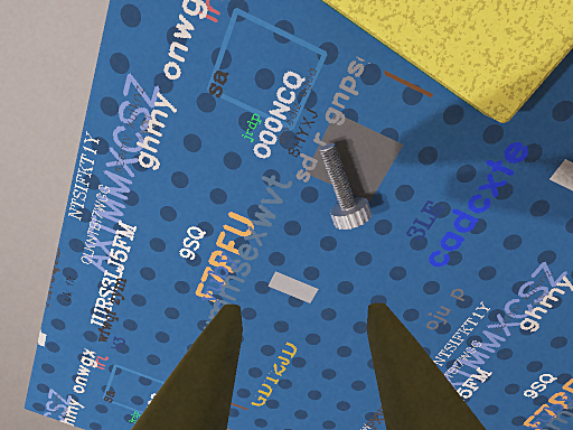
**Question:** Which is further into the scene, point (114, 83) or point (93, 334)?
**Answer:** point (93, 334)

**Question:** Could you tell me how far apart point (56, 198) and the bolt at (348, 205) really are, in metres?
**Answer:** 1.264 metres

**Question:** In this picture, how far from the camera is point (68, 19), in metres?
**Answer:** 0.995 metres

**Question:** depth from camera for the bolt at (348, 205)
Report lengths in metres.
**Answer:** 0.187 metres

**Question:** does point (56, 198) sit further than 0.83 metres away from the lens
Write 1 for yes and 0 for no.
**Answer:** 1

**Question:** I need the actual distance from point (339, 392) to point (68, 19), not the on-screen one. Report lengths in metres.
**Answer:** 1.121 metres

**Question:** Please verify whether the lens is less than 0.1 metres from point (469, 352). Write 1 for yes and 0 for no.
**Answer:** 0

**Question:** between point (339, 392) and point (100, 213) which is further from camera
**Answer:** point (339, 392)

